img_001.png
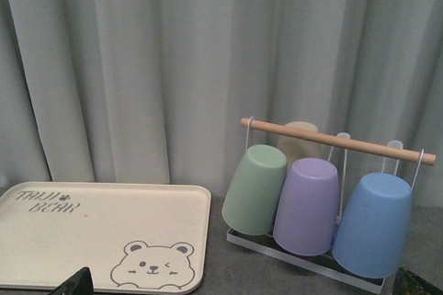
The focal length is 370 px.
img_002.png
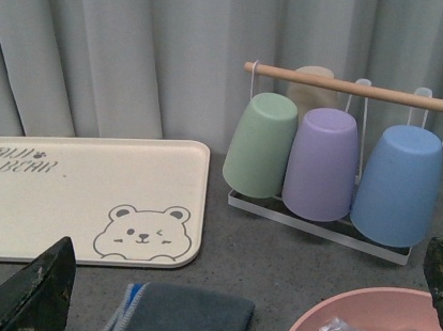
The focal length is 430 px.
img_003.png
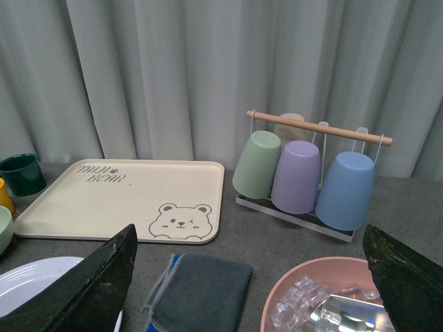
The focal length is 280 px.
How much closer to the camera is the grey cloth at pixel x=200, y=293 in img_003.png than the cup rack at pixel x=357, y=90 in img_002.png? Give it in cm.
11.1 cm

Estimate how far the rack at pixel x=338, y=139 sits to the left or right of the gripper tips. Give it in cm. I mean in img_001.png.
right by 17.0 cm

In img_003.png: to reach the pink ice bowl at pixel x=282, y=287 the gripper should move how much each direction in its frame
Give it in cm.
right by 6.1 cm, down by 20.4 cm, forward by 12.8 cm

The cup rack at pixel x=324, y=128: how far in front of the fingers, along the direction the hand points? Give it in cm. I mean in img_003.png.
38.4 cm

